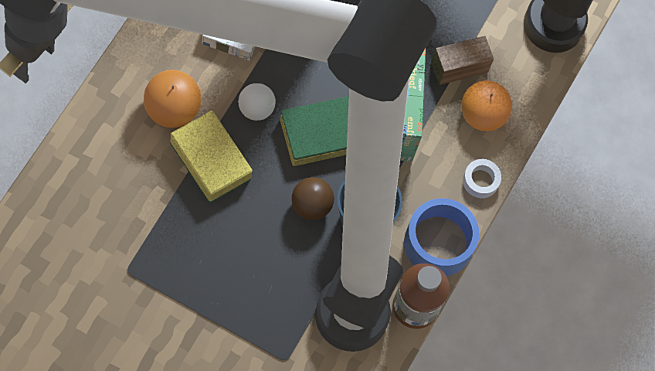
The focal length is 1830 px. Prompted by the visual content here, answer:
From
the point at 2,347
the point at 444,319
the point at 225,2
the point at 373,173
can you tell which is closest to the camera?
the point at 225,2

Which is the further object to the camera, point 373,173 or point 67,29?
point 67,29

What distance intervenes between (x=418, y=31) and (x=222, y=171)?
0.803 meters

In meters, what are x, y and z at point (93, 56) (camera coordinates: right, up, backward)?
(-0.450, 0.248, -3.504)

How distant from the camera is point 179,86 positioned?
241.3cm

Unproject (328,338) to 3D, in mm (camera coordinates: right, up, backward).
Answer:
(2, -198, -2362)

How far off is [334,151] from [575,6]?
0.374 meters

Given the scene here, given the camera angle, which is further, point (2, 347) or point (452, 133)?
point (452, 133)

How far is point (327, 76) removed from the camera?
8.245 ft

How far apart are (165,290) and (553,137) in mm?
1341

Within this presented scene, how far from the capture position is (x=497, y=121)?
246.5 cm

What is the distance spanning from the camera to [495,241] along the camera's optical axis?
344.8cm

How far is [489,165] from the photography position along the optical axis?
2471 mm

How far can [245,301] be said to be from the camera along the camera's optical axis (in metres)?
2.389

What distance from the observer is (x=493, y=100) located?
2.457m

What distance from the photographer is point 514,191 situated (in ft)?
11.443

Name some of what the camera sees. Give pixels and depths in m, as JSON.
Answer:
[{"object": "block", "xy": [462, 60], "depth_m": 2.489}, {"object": "bottle", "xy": [420, 295], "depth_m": 2.308}]

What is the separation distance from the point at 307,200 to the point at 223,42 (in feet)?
0.859
